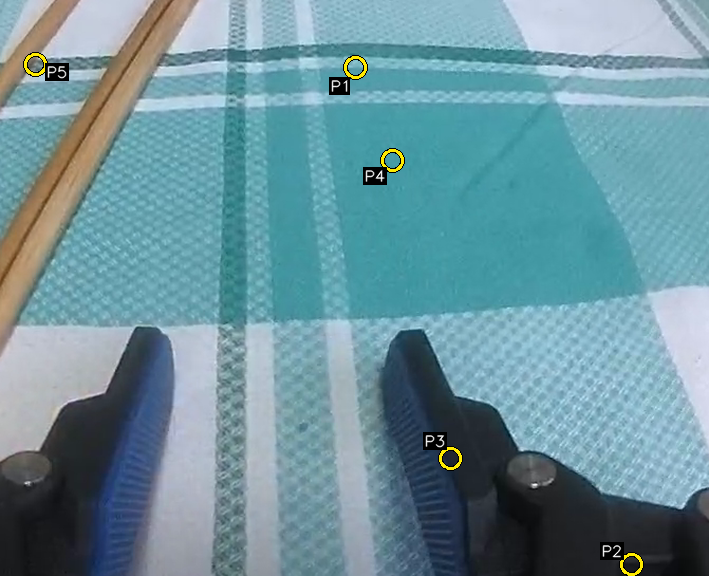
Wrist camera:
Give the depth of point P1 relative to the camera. 7.4 inches
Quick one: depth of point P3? 3.5 inches
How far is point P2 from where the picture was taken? 2.9 inches
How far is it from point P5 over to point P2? 7.8 inches
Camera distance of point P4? 6.5 inches
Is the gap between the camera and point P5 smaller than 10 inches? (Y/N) Y
